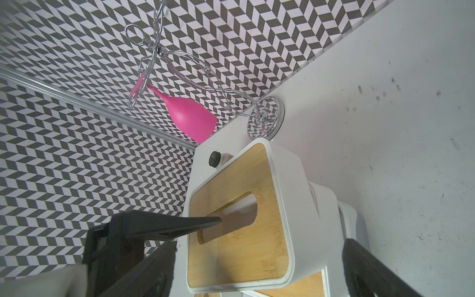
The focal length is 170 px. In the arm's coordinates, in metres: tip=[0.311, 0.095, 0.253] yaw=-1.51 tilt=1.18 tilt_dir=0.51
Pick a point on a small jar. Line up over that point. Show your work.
Small jar: pixel (218, 159)
Where the gripper would land: (308, 252)
Offset right in the image ~ -0.290 m
Offset up in the image ~ 0.223 m
Image right, in the arm's axes = (cos(yaw), sin(yaw)) = (cos(-1.51), sin(-1.51)) = (0.061, -0.998)
Image up, in the arm's axes = (-sin(yaw), cos(yaw)) = (0.998, 0.061)
Move = offset right * image right + offset up * image up = -0.290 * (0.061, -0.998) + 0.223 * (0.998, 0.061) = (0.205, 0.303) m
Goal = tip + move = (0.311, 0.095) + (0.205, 0.303) = (0.516, 0.398) m
Distance to move = sqrt(0.205**2 + 0.303**2) = 0.366 m
Already lined up (within 0.02 m)? 0.366 >= 0.02, so no
